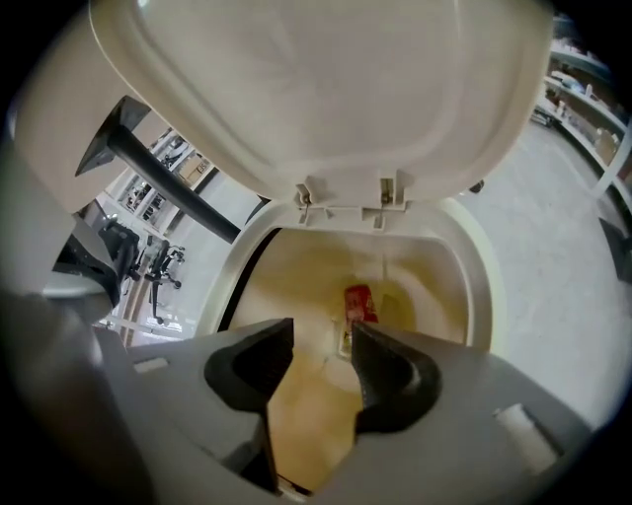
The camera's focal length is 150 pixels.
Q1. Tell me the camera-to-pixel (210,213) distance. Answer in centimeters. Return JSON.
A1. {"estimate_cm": 41.4}

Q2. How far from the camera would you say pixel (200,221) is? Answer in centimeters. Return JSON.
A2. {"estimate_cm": 40.0}

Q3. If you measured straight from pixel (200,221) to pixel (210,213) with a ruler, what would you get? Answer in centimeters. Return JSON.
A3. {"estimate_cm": 4.1}

